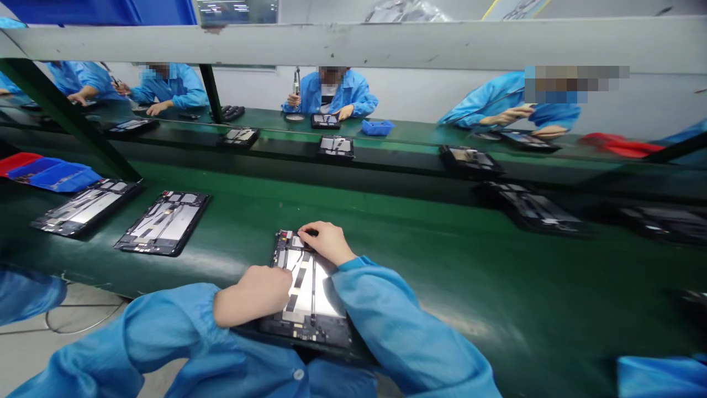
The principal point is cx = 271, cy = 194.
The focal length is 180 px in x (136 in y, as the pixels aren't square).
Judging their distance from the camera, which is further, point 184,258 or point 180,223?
point 180,223

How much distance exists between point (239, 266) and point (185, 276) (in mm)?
119

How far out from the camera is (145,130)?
1101mm

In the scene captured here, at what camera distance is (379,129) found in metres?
0.894

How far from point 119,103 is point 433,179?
226.7 cm

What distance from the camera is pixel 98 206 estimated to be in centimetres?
51.7

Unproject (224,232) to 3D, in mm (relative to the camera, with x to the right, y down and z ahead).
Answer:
(-125, 133, 466)

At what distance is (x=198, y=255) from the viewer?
423 millimetres

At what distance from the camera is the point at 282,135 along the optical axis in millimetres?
1214

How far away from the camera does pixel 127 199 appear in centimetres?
54.1

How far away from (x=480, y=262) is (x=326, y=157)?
59.8 centimetres

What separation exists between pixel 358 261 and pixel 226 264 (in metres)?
0.281

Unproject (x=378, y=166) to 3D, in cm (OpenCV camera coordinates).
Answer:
(44.0, -15.6, 72.2)

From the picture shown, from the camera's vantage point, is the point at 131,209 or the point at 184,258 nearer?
the point at 184,258

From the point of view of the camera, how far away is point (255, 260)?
41.0cm

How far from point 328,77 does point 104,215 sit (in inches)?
51.07

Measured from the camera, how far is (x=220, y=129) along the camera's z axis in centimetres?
103.6

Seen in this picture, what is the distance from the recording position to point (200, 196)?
552 mm

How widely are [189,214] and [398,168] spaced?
31.25 inches

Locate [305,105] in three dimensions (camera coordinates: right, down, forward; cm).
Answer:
(23.1, -80.8, 119.7)
